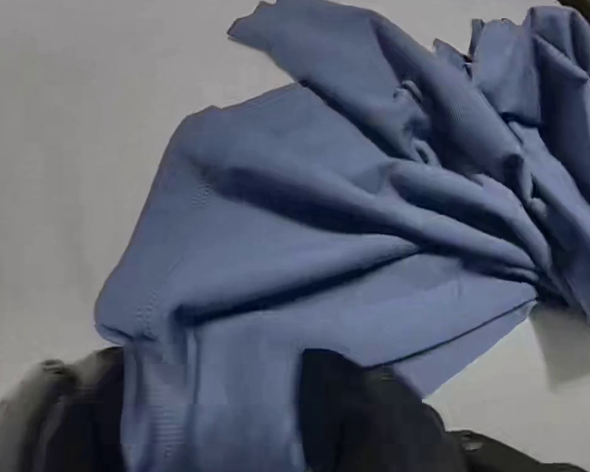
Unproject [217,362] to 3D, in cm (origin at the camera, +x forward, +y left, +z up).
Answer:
(10.2, 2.2, -3.9)

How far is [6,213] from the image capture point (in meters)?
0.12

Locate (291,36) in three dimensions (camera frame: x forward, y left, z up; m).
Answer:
(0.194, -0.002, 0.121)

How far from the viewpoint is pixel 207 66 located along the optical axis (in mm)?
180

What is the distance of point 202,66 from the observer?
0.18m

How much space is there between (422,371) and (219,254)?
0.09m

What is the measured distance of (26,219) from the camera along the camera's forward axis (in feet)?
0.38

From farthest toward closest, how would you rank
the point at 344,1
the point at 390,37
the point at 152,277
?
1. the point at 344,1
2. the point at 390,37
3. the point at 152,277

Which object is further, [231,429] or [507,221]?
[507,221]

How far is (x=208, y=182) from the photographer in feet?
0.44

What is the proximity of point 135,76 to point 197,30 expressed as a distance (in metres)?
0.06

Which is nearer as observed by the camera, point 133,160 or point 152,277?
point 152,277

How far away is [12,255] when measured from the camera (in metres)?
0.11

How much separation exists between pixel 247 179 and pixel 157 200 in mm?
36

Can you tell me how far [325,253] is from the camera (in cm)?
12.2

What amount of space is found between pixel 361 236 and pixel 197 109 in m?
0.10

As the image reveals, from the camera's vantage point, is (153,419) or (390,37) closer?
(153,419)

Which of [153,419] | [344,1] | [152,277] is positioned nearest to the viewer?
[153,419]

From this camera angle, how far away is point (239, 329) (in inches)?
4.28

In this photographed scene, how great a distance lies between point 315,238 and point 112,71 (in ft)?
0.49

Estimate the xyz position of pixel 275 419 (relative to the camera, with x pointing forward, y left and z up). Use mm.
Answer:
(95, 4, -53)

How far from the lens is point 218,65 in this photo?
0.18 meters

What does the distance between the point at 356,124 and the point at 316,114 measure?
0.067 feet
